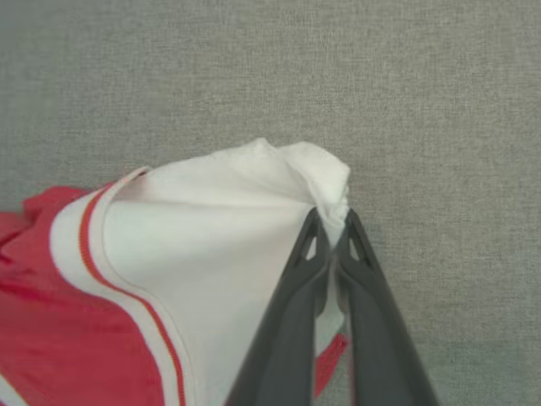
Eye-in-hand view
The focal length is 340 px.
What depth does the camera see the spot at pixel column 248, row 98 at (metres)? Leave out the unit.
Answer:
0.187
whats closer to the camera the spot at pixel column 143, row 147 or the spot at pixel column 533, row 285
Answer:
spot at pixel column 533, row 285
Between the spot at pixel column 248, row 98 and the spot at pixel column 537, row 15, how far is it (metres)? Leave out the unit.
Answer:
0.170
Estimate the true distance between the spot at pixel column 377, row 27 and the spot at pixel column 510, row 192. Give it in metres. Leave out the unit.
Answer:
0.115
